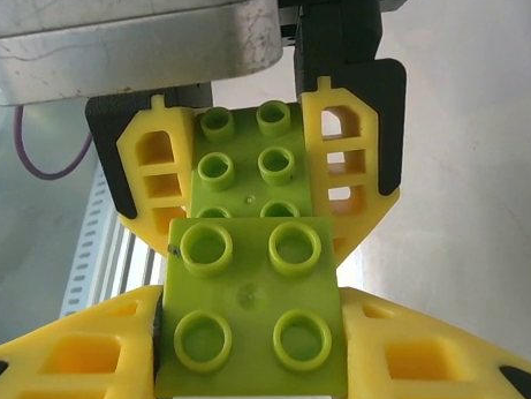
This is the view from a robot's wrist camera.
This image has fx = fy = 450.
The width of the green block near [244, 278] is 31 mm.
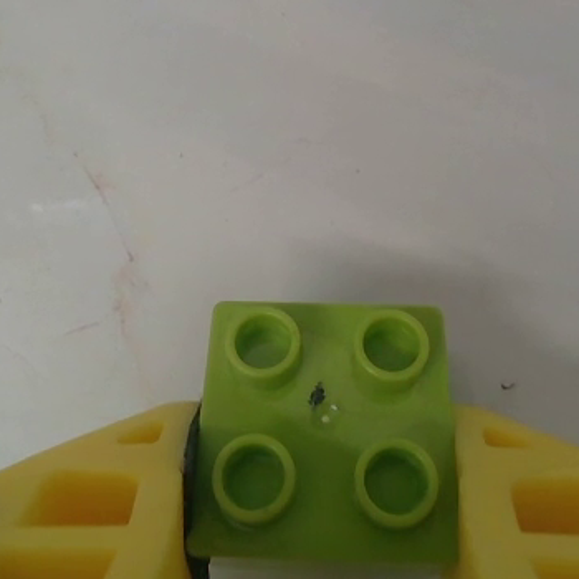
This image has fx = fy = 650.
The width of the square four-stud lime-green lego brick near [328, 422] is 31 mm.
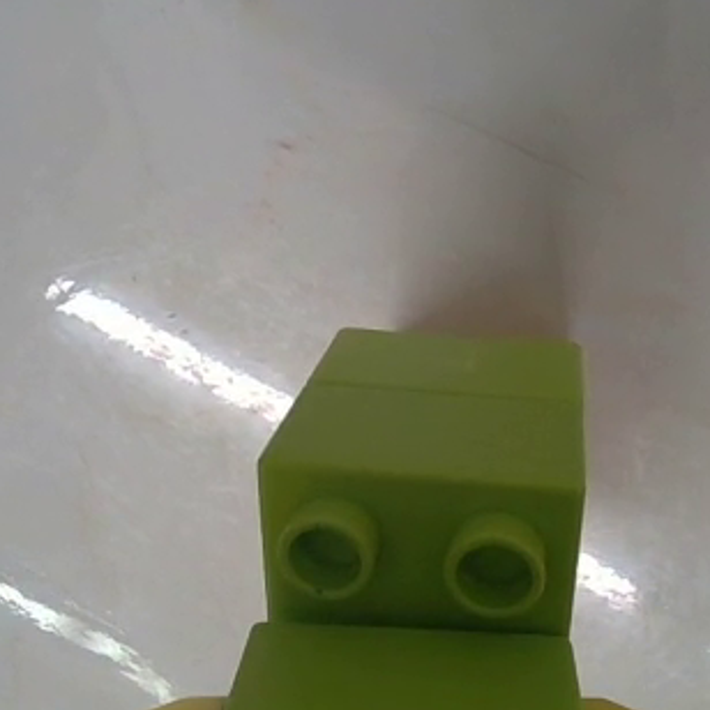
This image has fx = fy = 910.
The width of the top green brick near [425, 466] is 30 mm.
